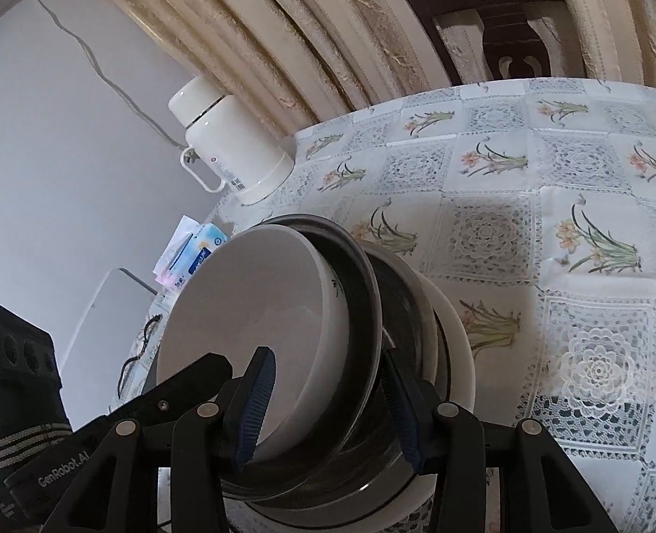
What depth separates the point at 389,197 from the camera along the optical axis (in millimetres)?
310

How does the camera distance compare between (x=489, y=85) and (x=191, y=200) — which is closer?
(x=489, y=85)

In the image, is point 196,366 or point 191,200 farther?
point 191,200

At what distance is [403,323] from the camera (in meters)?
0.134

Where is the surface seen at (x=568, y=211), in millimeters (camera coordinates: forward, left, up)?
(178, -200, 49)

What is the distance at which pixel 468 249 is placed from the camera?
216 millimetres

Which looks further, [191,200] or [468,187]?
[191,200]

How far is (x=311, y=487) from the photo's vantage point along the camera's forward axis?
0.350ft

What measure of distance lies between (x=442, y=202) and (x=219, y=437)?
0.870 feet

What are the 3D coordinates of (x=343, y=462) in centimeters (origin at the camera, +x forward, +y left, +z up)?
(10.8, -0.7, -8.7)

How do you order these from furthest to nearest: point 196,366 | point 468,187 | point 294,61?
point 294,61, point 468,187, point 196,366

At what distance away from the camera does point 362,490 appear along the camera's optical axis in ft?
0.339

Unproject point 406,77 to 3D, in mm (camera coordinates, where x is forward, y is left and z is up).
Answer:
(646, -209, 513)

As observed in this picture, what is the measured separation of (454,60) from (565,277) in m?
0.666

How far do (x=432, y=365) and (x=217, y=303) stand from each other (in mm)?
130

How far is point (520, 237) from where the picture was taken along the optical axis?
7.63 inches

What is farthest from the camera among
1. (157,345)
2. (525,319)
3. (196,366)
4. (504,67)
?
(504,67)

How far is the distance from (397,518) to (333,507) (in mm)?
33

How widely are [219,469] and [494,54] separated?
0.790m

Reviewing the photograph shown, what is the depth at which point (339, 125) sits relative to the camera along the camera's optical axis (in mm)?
511

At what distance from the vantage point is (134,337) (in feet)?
2.761

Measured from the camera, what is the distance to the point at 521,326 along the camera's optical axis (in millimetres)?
156

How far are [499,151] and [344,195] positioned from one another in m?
0.196
